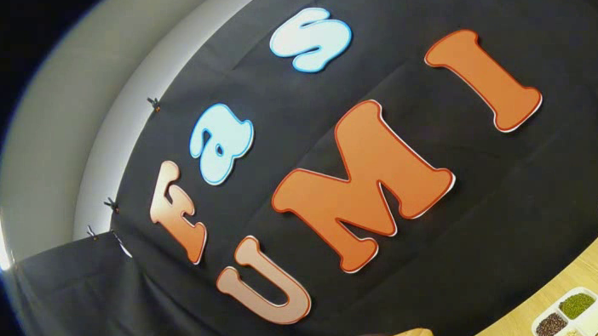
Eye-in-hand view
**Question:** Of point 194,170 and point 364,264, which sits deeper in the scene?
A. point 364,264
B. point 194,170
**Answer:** B

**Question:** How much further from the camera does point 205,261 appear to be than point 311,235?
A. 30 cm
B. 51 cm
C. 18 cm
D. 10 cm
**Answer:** C

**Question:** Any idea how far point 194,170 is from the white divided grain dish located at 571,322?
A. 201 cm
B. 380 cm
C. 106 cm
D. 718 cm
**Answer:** C

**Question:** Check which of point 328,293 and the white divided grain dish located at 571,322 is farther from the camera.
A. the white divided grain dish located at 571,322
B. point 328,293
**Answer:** B

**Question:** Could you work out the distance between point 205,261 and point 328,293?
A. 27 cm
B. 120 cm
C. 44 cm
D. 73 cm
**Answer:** C

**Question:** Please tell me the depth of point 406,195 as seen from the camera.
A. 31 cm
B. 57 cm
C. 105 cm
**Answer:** B

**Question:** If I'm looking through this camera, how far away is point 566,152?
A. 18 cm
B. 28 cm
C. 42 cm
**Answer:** C

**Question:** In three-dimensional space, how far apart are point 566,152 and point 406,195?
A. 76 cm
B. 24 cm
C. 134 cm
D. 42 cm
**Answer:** D

